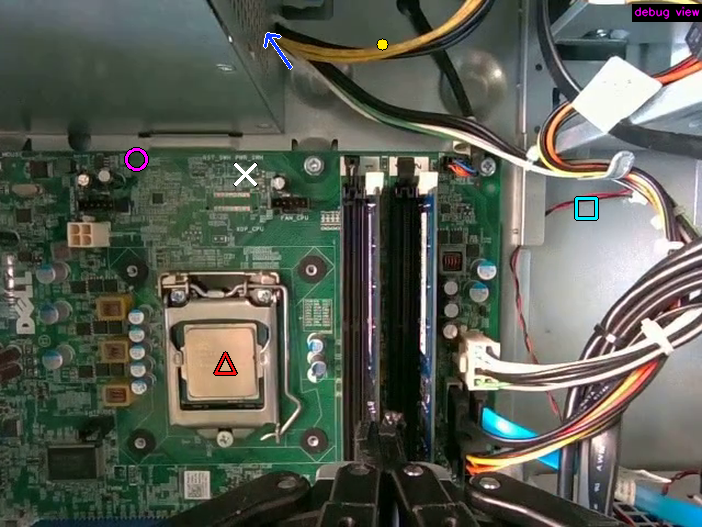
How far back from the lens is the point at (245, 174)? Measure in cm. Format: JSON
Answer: {"estimate_cm": 18.2}
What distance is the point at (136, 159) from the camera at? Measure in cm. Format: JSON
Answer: {"estimate_cm": 18.0}
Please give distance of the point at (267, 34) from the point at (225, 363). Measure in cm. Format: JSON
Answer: {"estimate_cm": 12.6}
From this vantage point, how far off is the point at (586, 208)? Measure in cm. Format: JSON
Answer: {"estimate_cm": 20.1}
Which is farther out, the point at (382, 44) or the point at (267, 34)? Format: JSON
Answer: {"estimate": "point at (382, 44)"}
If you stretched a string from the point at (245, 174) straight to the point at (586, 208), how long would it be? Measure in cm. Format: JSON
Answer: {"estimate_cm": 15.5}
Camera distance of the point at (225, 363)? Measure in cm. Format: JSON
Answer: {"estimate_cm": 18.2}
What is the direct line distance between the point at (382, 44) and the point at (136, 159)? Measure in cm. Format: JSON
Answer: {"estimate_cm": 11.6}
